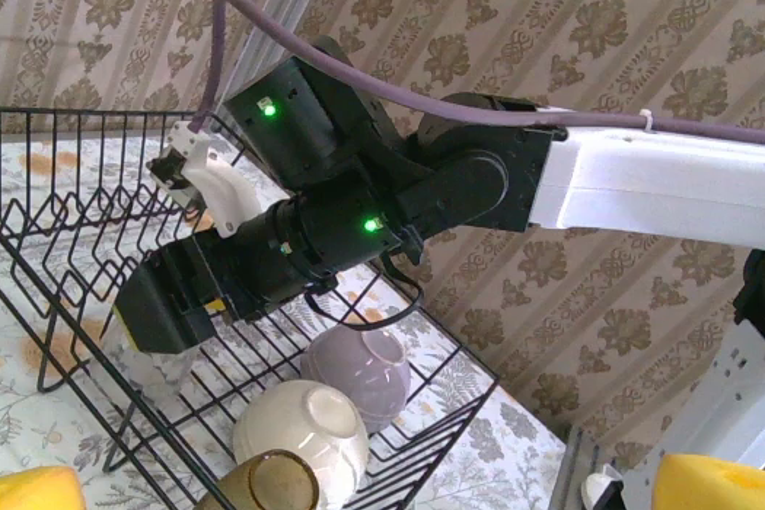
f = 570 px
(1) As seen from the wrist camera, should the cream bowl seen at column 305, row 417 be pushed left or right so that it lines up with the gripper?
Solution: right
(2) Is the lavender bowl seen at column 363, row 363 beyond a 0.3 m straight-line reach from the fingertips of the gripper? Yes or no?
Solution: yes
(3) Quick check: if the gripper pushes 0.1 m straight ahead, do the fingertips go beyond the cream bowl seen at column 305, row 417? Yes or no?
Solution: no
